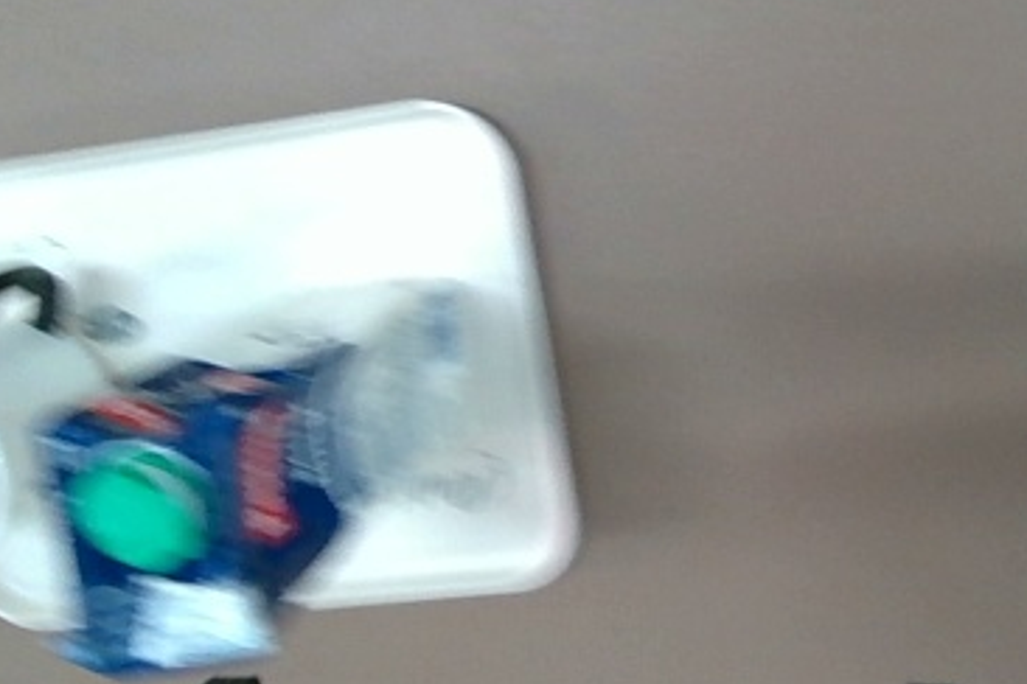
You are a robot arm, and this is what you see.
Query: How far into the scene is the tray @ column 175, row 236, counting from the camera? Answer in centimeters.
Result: Maybe 48.6 centimeters.
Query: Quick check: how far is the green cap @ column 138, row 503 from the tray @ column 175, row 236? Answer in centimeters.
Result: Just about 22.9 centimeters.
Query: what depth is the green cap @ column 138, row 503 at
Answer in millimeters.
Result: Around 289 millimeters.
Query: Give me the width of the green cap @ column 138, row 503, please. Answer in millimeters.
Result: Roughly 35 millimeters.
